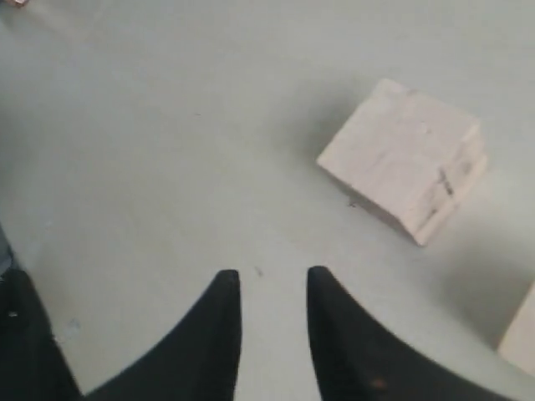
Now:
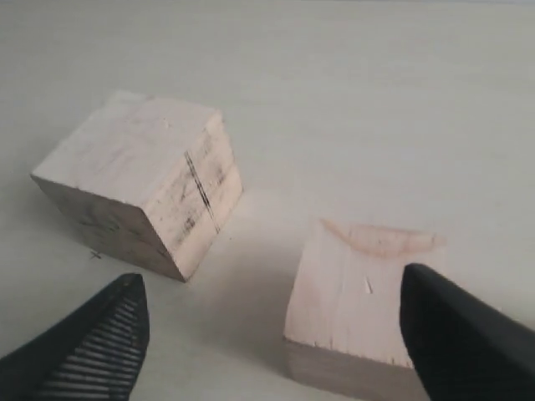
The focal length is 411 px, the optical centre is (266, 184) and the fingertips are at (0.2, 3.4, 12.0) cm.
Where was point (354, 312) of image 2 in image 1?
out of view
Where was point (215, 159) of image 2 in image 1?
[465, 159]
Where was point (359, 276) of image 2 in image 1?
out of view
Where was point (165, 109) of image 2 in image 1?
[427, 111]
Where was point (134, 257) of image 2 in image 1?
[381, 216]
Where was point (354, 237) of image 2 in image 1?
out of view
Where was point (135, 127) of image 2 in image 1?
[397, 128]
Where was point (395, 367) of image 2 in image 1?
out of view
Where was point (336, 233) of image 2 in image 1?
out of view
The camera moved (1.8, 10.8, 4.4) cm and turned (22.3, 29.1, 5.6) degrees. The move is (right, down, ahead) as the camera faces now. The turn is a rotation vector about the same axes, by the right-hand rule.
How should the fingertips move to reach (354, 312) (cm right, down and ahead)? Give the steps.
In image 1: out of view, so can't triangulate
Estimated depth ≈ 16.3 cm
Right of the camera = (x - centre x) * depth / focal length = (354 - 266) * 16.3 / 411 = 3.5 cm
Down from the camera = (y - centre y) * depth / focal length = (312 - 184) * 16.3 / 411 = 5.1 cm
Offset = (right, down, depth) - fingertips = (3.5, 5.1, 16.3) - (0.2, 3.4, 12.0) = (3.3, 1.7, 4.3) cm
Between the fingers? no
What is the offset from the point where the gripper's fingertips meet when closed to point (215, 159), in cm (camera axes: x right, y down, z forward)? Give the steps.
In image 1: (465, 159)
Lens distortion: small
Corrected for the turn = (465, 159) rotated by (-22.3, -29.1, -5.6) degrees = (249, 313)
Parallax in y = 313 - 159 = 154 px
Pixels from centre = 313 - 184 = 129 px
Depth = (focal length * move down - pixels from centre * move ahead) / parallax = (411 * 10.8 - 129 * 4.4) / 154 = (4438.8 - 567.6) / 154 = 3871.2 / 154 = 25.1 cm
Right of the camera = (x - centre x) * depth / focal length = (215 - 266) * 25.1 / 411 = -3.1 cm
Down from the camera = (y - centre y) * depth / focal length = (159 - 184) * 25.1 / 411 = -1.5 cm
Offset = (right, down, depth) - fingertips = (-3.1, -1.5, 25.1) - (0.2, 3.4, 12.0) = (-3.3, -4.9, 13.1) cm
Between the fingers? no
